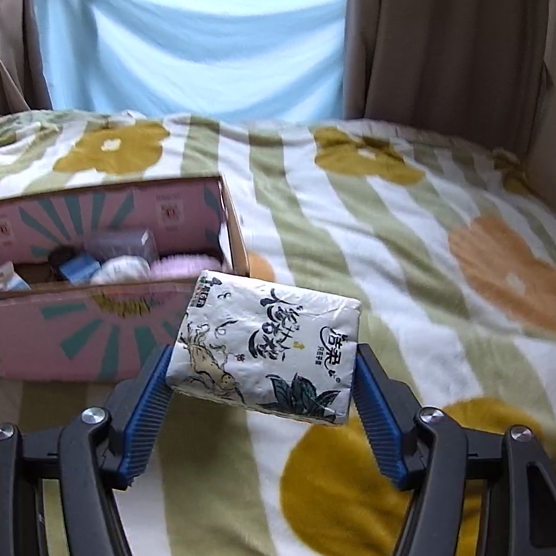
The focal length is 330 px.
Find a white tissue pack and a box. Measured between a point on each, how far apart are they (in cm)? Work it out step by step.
White tissue pack: at (266, 347), depth ≈ 10.6 cm
Box: at (55, 330), depth ≈ 21.2 cm
Gap in the image plane ≈ 15.8 cm
Depth gap = 21.2 − 10.6 = 10.6 cm
Distance = √(gap in the image plane² + depth gap²) = √(15.8² + 10.6²) = 19.0 cm
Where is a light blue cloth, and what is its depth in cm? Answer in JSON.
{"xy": [222, 37], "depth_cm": 88.1}
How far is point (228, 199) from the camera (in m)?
0.299
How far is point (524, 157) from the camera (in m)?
0.851
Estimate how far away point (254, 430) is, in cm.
23.1
